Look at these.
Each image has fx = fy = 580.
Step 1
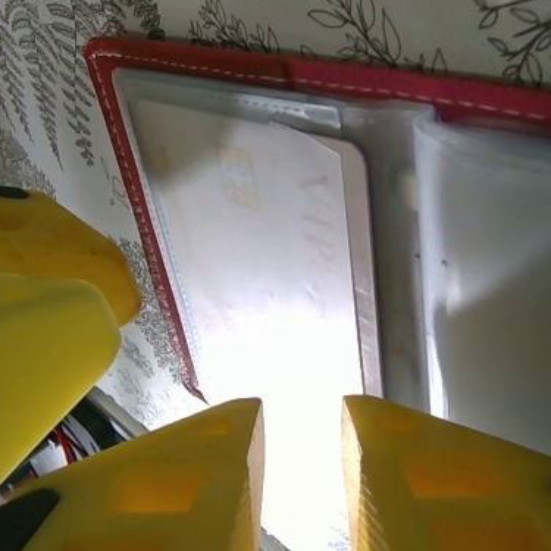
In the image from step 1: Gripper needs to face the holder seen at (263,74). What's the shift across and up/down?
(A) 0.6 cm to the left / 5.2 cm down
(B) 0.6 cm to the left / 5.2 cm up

B

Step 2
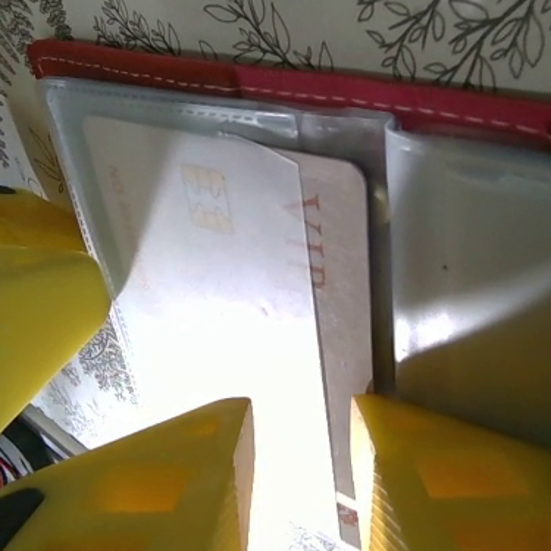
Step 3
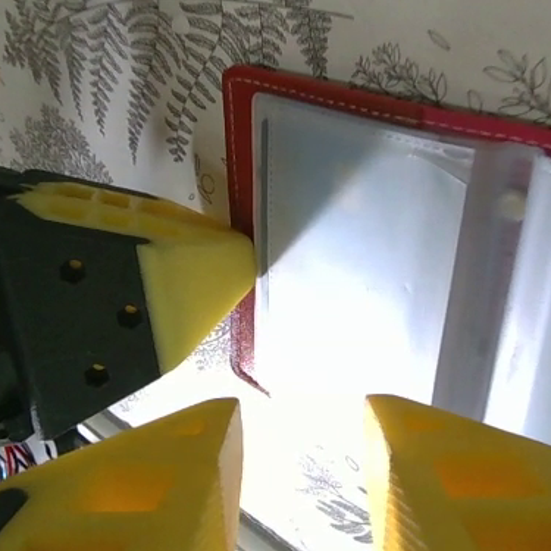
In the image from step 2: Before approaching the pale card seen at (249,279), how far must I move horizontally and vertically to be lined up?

0.9 cm to the left / 1.8 cm up

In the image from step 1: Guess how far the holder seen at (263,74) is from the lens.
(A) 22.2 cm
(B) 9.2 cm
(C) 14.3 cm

B

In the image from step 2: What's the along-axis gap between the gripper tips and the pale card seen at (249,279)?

1.5 cm

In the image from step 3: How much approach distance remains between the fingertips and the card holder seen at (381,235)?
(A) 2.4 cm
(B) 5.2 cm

B

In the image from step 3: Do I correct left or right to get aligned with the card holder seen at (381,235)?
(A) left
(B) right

B

